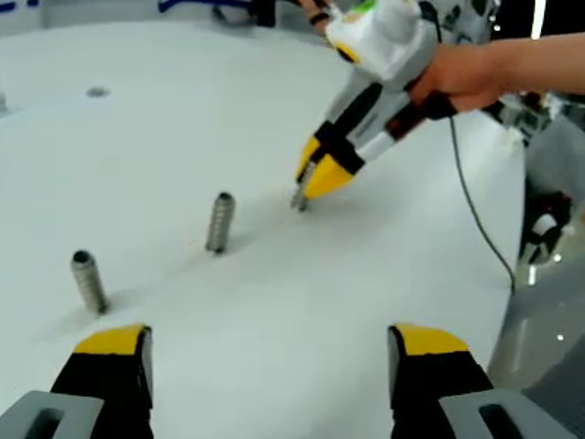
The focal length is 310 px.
estimated depth of the point at (138, 337): 87 mm.
d(the point at (103, 234), the point at (138, 337)): 174 mm.
the point at (158, 147) observed depth: 330 mm.
the point at (103, 234) vs the point at (506, 230) closest: The point at (103, 234).
the point at (240, 231) camera range: 278 mm.
camera depth of the point at (271, 391): 182 mm.
the point at (506, 230) / the point at (158, 147) distance: 553 mm.
the point at (272, 34) distance to camera: 1095 mm.
